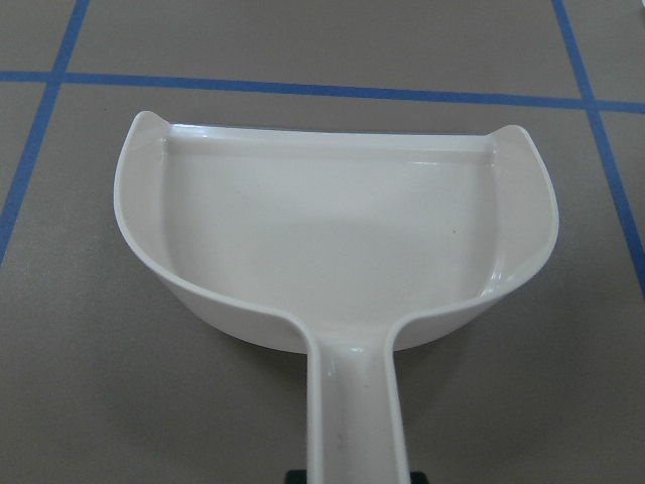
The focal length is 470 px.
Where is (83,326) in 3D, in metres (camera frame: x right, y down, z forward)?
(-0.131, 0.044, 0.256)

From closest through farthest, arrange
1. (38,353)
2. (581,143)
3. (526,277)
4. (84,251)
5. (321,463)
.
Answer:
(321,463)
(526,277)
(38,353)
(84,251)
(581,143)

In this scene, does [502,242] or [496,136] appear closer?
[502,242]

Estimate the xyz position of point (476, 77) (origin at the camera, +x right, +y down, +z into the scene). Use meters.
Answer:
(0.116, -0.127, 0.356)

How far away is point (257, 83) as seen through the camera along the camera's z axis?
1.115ft

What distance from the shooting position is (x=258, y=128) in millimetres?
321

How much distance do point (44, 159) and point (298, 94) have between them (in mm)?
174

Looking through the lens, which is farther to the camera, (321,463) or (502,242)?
(502,242)

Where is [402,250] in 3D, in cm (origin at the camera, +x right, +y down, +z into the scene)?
(4.7, 0.3, 27.8)

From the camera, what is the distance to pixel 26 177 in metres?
0.294

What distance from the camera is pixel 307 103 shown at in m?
0.335

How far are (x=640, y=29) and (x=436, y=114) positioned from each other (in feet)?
0.695

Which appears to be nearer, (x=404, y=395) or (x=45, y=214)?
(x=404, y=395)

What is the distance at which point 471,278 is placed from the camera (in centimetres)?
26.8

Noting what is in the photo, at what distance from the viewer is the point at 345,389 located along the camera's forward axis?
162mm

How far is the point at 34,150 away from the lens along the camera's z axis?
0.995 feet

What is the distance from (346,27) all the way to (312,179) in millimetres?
154

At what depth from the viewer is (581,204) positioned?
31.1 centimetres

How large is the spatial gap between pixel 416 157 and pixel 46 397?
249mm

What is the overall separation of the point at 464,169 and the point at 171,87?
0.691 ft

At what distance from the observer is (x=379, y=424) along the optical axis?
0.152 meters

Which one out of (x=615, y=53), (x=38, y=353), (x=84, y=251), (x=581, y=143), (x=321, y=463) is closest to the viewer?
(x=321, y=463)

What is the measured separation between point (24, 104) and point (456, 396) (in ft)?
1.099
